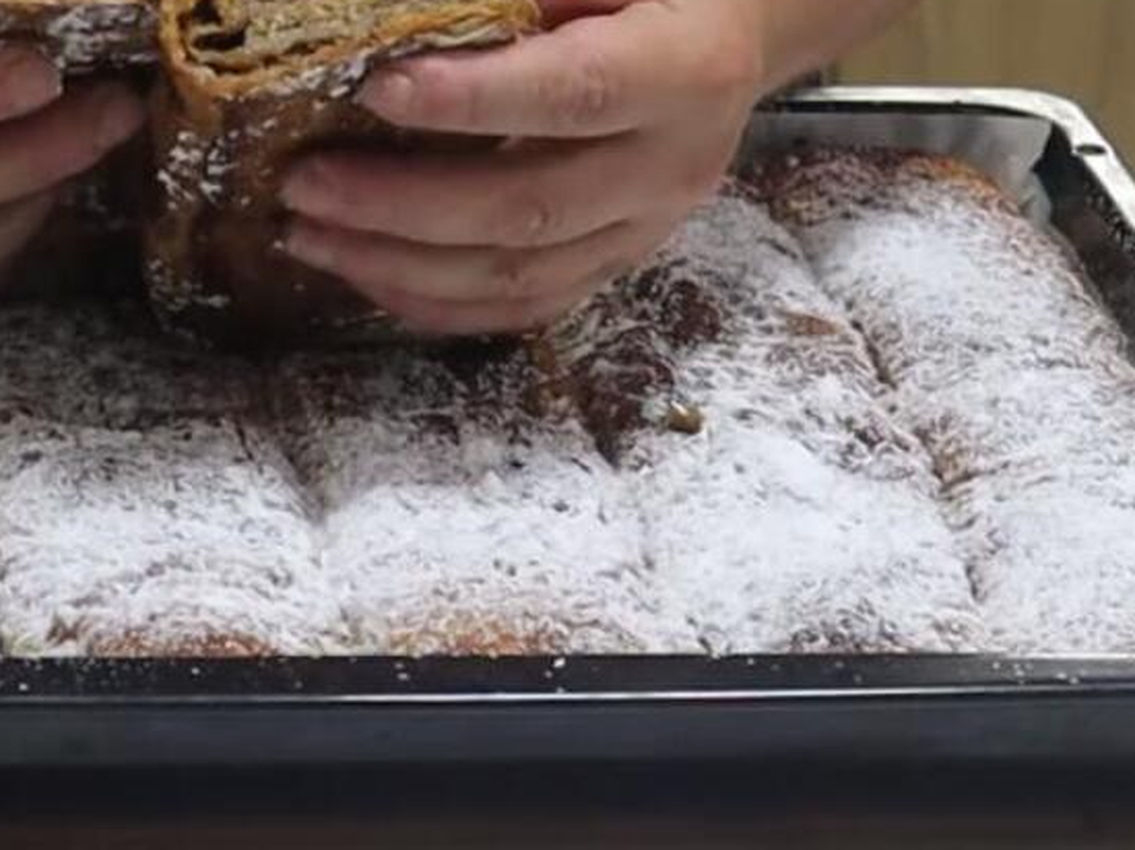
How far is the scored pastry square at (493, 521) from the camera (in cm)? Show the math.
Opposite edges: (278, 367), (658, 647)
Actual size ~ 10.8 cm
Size in pixels = sqrt((658 - 278)**2 + (647 - 367)**2) = 472 px
Focal length ~ 5260 px
Distance from the camera = focal length * actual size / size in pixels = 5260 * 10.8 / 472 = 120.4 cm
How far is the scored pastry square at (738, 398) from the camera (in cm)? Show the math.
Opposite edges: (723, 195), (885, 650)
Actual size ~ 11.3 cm
Size in pixels = sqrt((885 - 723)**2 + (650 - 195)**2) = 483 px
Distance from the camera = focal length * actual size / size in pixels = 5260 * 11.3 / 483 = 123.1 cm
